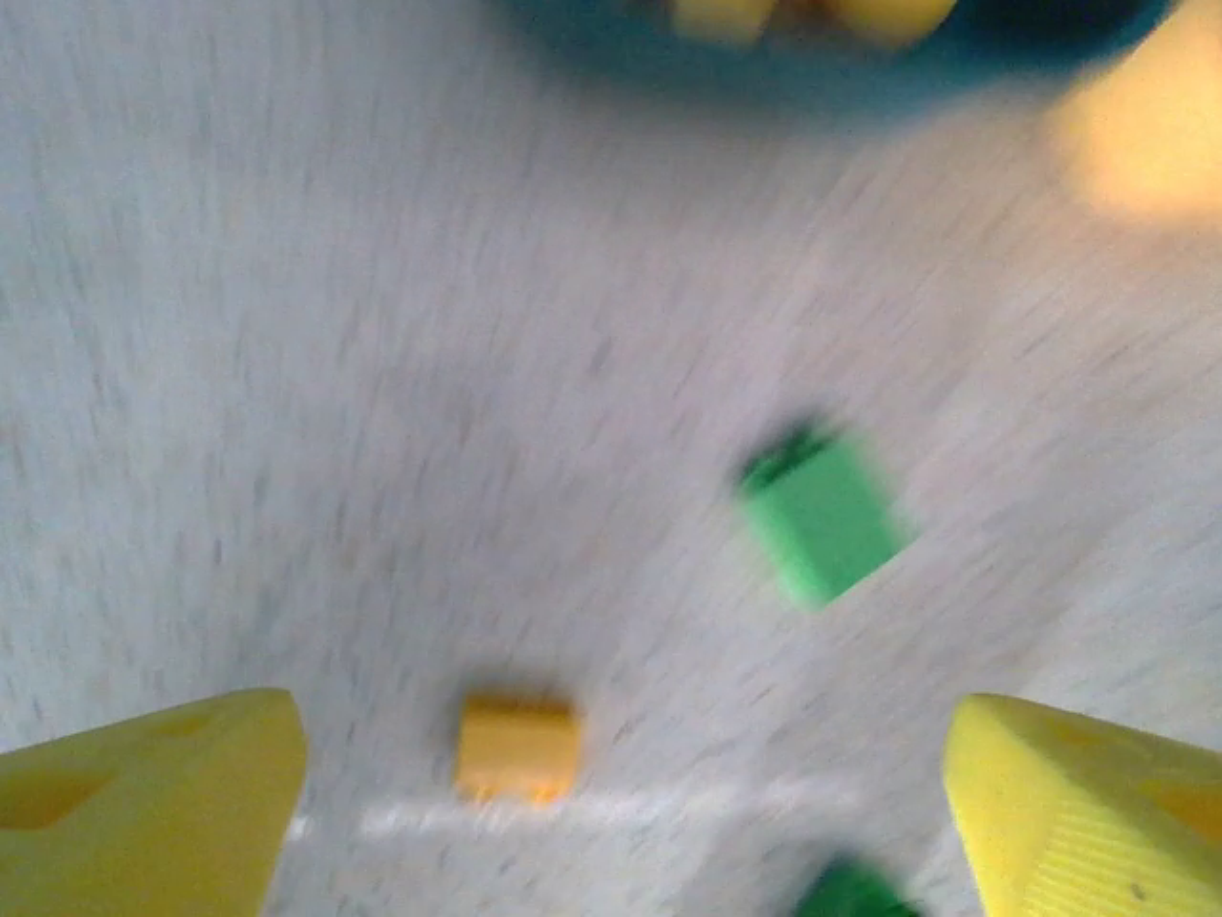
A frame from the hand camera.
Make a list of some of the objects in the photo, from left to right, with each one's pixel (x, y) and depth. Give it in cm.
yellow block: [505, 747]; 18.9 cm
green block: [825, 520]; 20.2 cm
dark teal bowl: [884, 98]; 16.3 cm
yellow block: [1142, 138]; 19.3 cm

